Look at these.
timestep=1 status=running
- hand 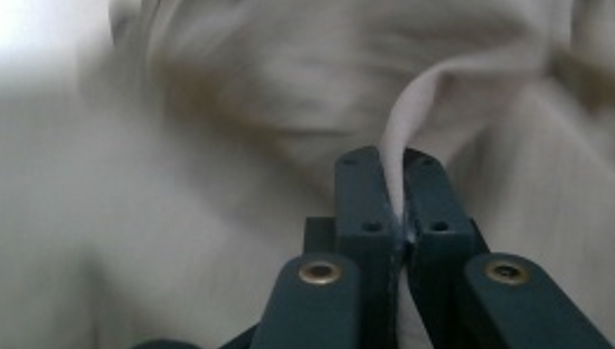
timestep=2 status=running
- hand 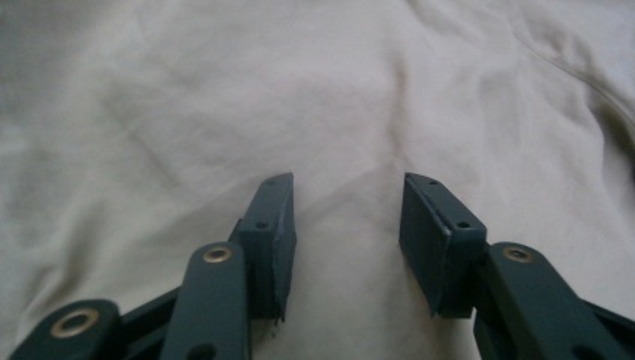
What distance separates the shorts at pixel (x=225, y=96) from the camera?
5.2in
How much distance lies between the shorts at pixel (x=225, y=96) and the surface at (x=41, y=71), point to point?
2.6in
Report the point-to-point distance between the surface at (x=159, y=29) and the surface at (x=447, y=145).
5.1in
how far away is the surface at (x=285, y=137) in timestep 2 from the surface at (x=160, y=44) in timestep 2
2.5in
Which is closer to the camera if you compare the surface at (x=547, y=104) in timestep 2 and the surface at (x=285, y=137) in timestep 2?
the surface at (x=285, y=137) in timestep 2
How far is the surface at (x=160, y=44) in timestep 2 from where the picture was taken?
5.2in
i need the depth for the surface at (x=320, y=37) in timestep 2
6.1in
